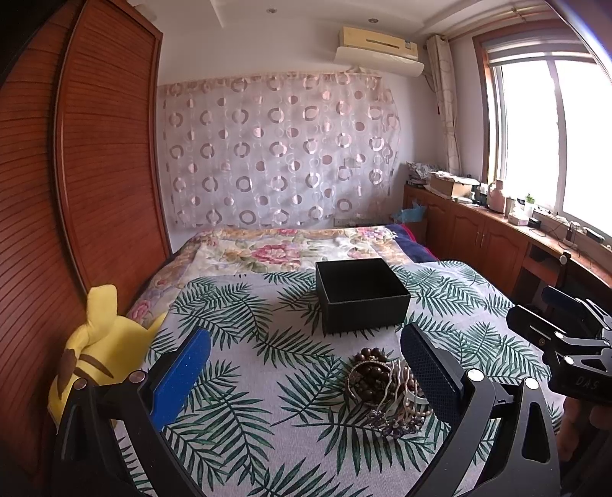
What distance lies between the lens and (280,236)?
4.910 feet

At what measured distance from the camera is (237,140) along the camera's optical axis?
1.854 m

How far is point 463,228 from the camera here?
1.447 meters

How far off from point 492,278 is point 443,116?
1.557 meters

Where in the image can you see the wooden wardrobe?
(77,172)

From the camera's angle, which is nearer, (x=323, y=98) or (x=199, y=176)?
(x=323, y=98)

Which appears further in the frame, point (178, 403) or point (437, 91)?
point (437, 91)

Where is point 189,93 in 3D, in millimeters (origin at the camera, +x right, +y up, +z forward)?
(-1076, 1544, 1571)

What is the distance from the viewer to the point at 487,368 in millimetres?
234

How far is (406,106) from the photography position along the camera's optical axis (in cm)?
183.9

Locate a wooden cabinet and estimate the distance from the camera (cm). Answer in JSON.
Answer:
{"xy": [497, 237], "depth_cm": 111.8}

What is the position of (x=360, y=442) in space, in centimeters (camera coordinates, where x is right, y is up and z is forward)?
(5.6, -18.4, 18.1)

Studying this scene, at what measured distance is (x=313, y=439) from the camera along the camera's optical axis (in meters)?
0.188

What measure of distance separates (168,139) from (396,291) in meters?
2.307

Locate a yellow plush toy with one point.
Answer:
[95,348]

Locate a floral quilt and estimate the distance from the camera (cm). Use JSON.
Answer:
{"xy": [290, 249], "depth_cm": 133.5}

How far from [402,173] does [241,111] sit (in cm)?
167.4

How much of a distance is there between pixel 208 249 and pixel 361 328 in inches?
43.62

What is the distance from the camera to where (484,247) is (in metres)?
1.248

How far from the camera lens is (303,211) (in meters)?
2.219

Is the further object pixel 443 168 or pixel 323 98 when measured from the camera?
pixel 443 168
